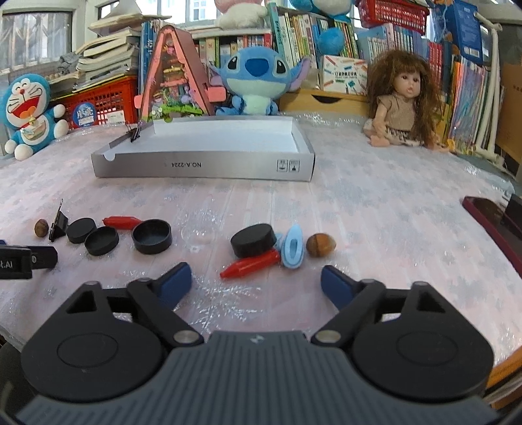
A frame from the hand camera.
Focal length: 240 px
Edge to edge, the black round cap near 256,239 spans 3 cm.
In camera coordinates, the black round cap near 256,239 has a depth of 17 cm.
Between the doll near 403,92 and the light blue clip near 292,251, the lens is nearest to the light blue clip.
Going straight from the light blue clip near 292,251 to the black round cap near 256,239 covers 3 cm.
